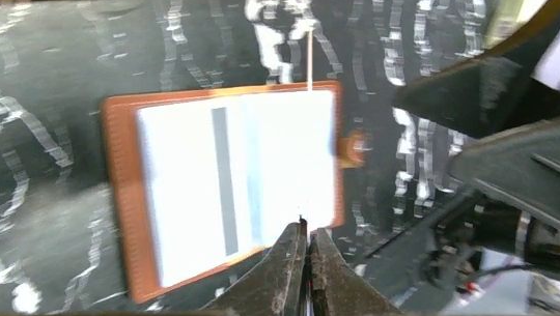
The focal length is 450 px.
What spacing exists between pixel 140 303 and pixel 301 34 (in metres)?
0.19

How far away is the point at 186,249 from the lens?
243 mm

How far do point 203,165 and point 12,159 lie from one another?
0.286 feet

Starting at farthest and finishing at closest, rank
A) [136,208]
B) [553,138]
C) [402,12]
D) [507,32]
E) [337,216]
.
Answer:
[507,32] > [402,12] > [337,216] > [136,208] > [553,138]

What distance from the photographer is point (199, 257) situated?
9.81 inches

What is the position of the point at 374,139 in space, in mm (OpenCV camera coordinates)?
(79, -15, 368)

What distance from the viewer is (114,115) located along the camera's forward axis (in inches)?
8.47

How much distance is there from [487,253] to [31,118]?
534mm

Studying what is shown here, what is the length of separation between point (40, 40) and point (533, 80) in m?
0.26

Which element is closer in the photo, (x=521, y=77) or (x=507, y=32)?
(x=521, y=77)

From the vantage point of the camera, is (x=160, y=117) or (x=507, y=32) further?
(x=507, y=32)

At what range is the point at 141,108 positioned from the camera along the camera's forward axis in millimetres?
221

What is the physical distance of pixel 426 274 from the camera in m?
0.46

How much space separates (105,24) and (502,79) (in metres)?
0.22

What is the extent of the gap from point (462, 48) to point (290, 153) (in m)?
0.27

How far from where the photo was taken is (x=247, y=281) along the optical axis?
0.09 m

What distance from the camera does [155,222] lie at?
0.23m

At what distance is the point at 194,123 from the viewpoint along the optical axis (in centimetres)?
23.9

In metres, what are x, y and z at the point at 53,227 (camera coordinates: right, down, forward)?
(-0.101, 0.031, 0.206)

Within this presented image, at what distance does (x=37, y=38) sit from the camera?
0.19m

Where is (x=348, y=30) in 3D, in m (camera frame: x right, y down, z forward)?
(0.051, -0.093, 0.329)

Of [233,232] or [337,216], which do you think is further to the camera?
[337,216]

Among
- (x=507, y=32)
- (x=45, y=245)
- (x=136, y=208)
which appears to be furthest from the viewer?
(x=507, y=32)
